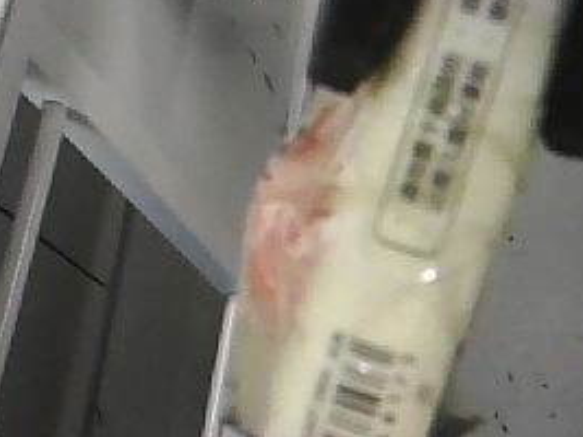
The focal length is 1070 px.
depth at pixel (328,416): 9.2 cm.
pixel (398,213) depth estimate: 9.0 cm.
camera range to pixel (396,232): 9.0 cm.
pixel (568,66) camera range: 8.9 cm.
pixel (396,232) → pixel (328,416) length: 1.7 cm.
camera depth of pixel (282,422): 9.3 cm.
